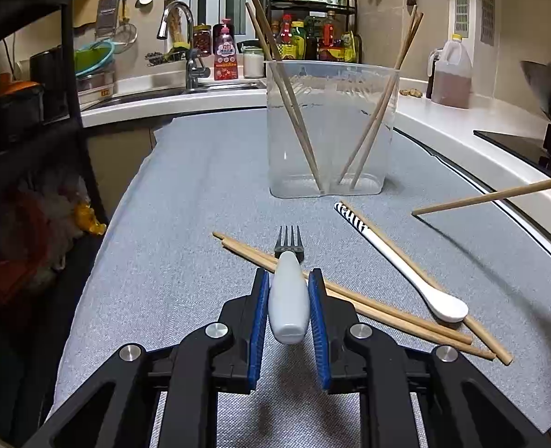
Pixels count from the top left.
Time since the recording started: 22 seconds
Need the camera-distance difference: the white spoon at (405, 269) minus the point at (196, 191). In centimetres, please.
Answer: -12.9
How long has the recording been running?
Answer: 22 seconds
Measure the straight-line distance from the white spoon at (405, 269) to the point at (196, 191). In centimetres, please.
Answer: 25.4
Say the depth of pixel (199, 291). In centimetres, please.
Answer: 20.9
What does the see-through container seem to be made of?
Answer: clear plastic
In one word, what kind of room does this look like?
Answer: Kitchen
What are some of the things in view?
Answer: fork, spoon, chopsticks, clear container, faucet, bottles
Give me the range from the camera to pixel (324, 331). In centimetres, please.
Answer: 8.3
